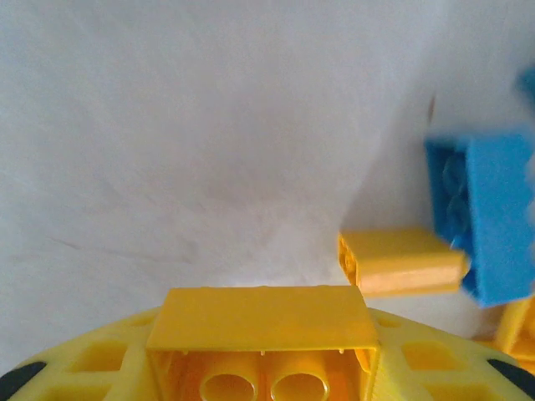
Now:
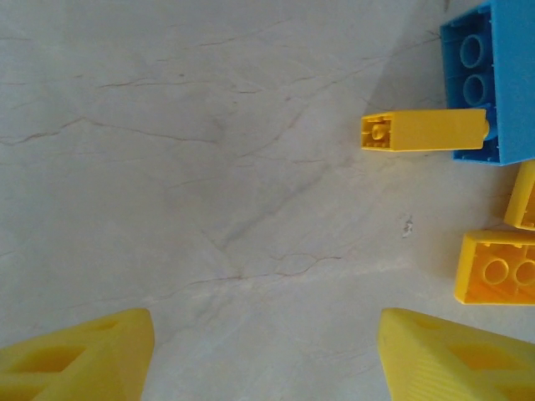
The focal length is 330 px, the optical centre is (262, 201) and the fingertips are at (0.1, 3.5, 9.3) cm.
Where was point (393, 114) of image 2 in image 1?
[357, 259]
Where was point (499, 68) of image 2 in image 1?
[477, 209]
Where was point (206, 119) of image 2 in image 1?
[181, 241]
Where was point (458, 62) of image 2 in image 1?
[441, 185]
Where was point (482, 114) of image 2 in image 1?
[459, 258]
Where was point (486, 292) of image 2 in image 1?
out of view
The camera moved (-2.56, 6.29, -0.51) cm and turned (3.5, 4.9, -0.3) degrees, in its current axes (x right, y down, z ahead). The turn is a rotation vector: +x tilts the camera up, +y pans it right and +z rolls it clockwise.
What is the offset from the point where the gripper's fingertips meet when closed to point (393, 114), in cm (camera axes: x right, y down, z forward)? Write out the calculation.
In image 1: (357, 259)
Lens distortion: small
Corrected for the turn = (357, 259) rotated by (-3.5, -4.9, 0.3) degrees = (328, 279)
Parallax in y = 279 - 114 = 165 px
Pixels from centre = 279 - 201 = 78 px
Depth = (focal length * move down - pixels from centre * move ahead) / parallax = (330 * 6.29 - 78 * (-0.51)) / 165 = (2075.7 - (-39.78)) / 165 = 2115.48 / 165 = 12.8 cm
Right of the camera = (x - centre x) * depth / focal length = (393 - 262) * 12.8 / 330 = 5.1 cm
Down from the camera = (y - centre y) * depth / focal length = (114 - 201) * 12.8 / 330 = -3.4 cm
From the fingertips = (right, down, depth) - fingertips = (5.1, -3.4, 12.8) - (0.1, 3.5, 9.3) = (5.0, -6.9, 3.5) cm
Is that point where the fingertips would close? no
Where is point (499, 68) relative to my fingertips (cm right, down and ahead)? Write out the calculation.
In image 1: (477, 209)
Lens distortion: small
Corrected for the turn = (477, 209) rotated by (-3.5, -4.9, 0.3) degrees = (439, 229)
Parallax in y = 229 - 68 = 161 px
Pixels from centre = 229 - 201 = 28 px
Depth = (focal length * move down - pixels from centre * move ahead) / parallax = (330 * 6.29 - 28 * (-0.51)) / 161 = (2075.7 - (-14.28)) / 161 = 2089.98 / 161 = 13.0 cm
Right of the camera ~ 9.5 cm
Down from the camera ~ -5.4 cm
From the fingertips = (right, down, depth) - fingertips = (9.5, -5.4, 13.0) - (0.1, 3.5, 9.3) = (9.4, -8.9, 3.7) cm
Is that point where the fingertips would close? no
